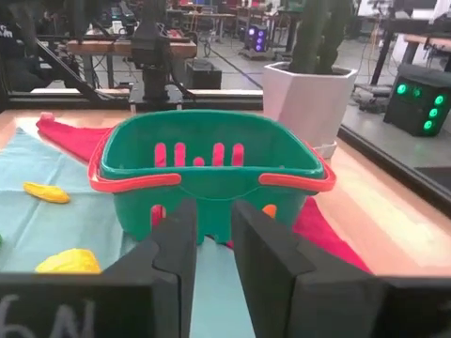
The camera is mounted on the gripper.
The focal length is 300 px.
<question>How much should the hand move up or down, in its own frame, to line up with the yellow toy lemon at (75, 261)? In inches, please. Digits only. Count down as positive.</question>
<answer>4.0</answer>
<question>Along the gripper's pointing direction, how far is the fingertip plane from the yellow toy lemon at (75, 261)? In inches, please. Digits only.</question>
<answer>4.0</answer>
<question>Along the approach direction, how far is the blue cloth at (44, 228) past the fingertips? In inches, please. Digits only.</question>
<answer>7.7</answer>
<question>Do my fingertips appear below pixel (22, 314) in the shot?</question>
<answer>no</answer>
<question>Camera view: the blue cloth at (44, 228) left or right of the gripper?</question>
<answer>left</answer>
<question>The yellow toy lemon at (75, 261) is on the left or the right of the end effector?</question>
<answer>left</answer>
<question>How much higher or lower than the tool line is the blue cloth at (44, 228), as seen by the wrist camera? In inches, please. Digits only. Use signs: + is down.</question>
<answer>5.2</answer>
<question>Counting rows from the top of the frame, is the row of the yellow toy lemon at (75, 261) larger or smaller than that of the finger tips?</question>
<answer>larger</answer>
